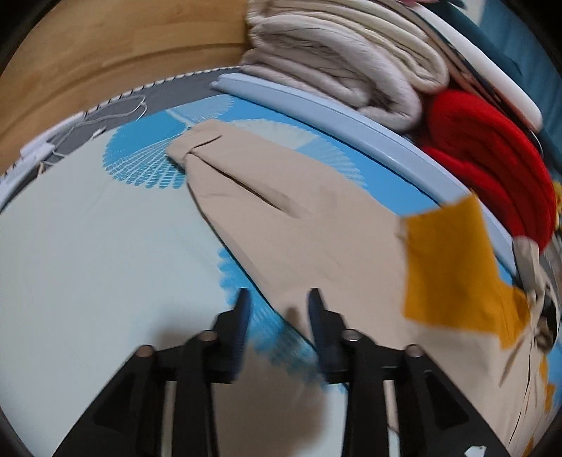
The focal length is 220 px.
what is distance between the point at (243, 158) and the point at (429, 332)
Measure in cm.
28.6 cm
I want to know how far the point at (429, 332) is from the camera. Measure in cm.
16.7 cm
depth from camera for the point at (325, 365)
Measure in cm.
6.9 cm
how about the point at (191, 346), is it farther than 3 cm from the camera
yes
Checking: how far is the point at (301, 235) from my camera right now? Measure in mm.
200 mm
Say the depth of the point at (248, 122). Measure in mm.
331 mm
